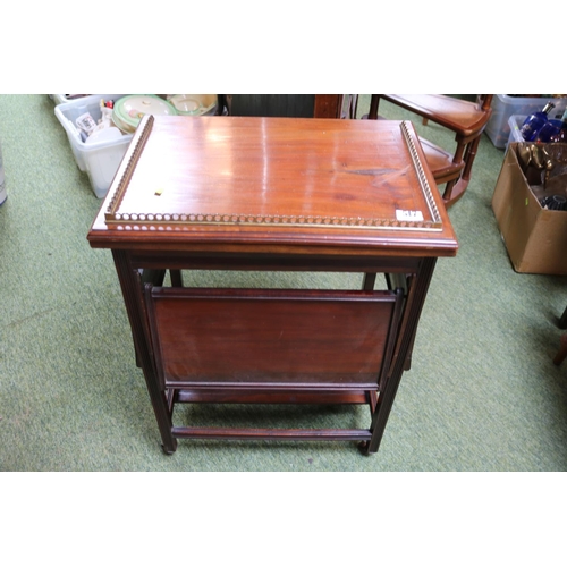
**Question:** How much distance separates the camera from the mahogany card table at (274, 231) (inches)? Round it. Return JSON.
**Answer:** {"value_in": 52}

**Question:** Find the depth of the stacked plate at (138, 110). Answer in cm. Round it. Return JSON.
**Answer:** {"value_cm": 226}

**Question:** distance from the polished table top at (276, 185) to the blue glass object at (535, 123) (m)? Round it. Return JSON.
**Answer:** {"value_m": 1.10}

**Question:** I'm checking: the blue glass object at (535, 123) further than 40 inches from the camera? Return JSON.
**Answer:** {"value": true}

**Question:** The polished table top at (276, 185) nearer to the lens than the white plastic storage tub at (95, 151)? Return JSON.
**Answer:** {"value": true}

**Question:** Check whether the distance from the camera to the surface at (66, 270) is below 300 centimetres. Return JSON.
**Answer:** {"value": true}

